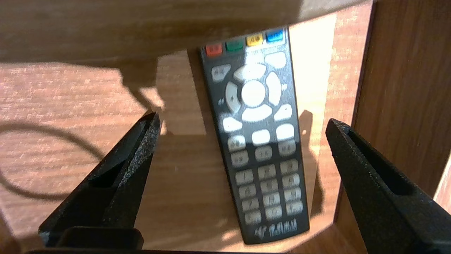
Operator: For my lab report, what is the width of the drawer remote?
Robot: It measures about 52 mm.
Operator: How far is the drawer remote from where the picture was taken?
Robot: That's 146 mm.
